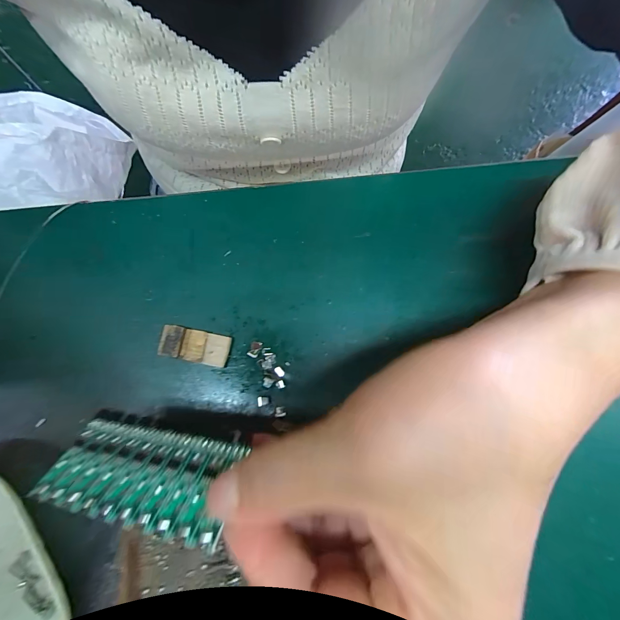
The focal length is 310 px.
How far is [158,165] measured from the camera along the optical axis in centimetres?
33.6

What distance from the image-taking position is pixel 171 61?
0.598 feet

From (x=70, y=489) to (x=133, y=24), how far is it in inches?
8.62

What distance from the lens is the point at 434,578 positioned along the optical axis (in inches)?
2.92

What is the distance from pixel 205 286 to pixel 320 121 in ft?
0.448

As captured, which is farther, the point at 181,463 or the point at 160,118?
the point at 160,118

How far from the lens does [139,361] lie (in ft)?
0.600

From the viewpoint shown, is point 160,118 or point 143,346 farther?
point 160,118

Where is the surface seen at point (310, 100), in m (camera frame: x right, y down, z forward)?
(0.000, -0.135, 0.202)

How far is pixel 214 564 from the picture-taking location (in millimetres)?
156

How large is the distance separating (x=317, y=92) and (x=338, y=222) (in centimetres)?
8.2

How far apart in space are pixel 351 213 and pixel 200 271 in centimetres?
10.4

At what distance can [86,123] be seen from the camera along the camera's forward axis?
0.587 metres

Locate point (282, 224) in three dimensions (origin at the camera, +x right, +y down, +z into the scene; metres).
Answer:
(-0.018, -0.055, 0.202)

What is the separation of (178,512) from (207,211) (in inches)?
6.49

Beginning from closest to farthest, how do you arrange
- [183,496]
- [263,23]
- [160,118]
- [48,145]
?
[183,496], [263,23], [160,118], [48,145]

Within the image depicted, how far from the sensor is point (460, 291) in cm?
18.8

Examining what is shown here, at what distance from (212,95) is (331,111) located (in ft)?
0.252

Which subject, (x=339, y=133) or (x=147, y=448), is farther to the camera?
(x=339, y=133)

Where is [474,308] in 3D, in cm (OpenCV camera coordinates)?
(9.7, -0.1, 18.4)

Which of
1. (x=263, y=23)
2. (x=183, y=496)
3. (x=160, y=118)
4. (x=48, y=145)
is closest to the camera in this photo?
(x=183, y=496)

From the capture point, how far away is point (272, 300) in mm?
190

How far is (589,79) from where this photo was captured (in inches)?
45.32
